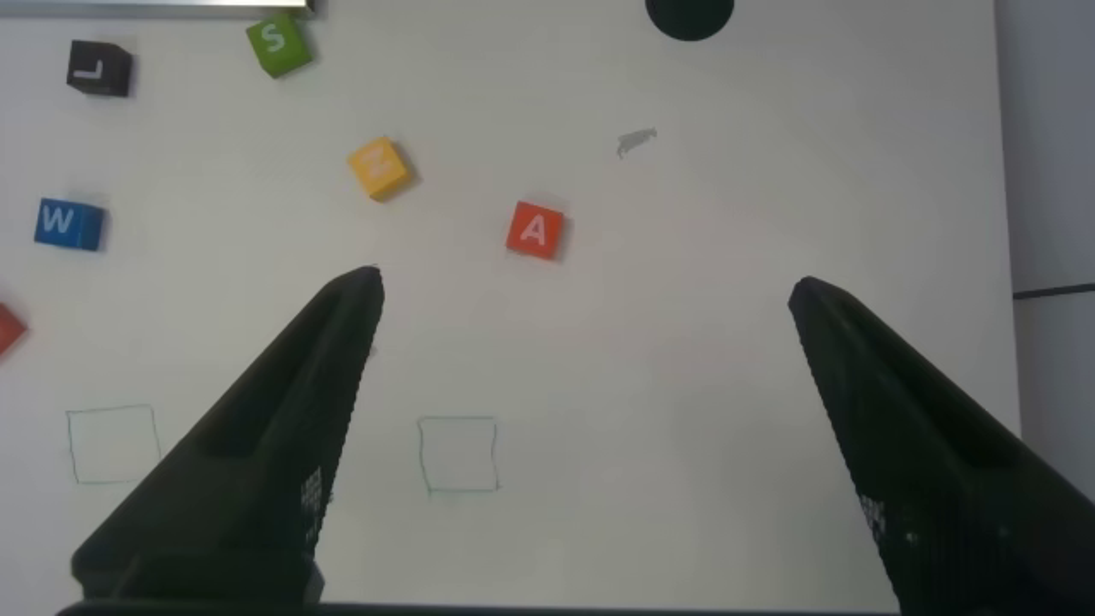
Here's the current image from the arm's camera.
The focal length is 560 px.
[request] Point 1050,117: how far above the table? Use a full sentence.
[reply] Measured up from the table, point 1050,117 is at 0.7 in.
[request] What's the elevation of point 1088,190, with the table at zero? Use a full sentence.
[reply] Point 1088,190 is 1.3 in above the table.
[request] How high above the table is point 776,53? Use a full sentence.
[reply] Point 776,53 is 0.0 in above the table.
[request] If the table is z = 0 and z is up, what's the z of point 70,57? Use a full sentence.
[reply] Point 70,57 is 0.6 in above the table.
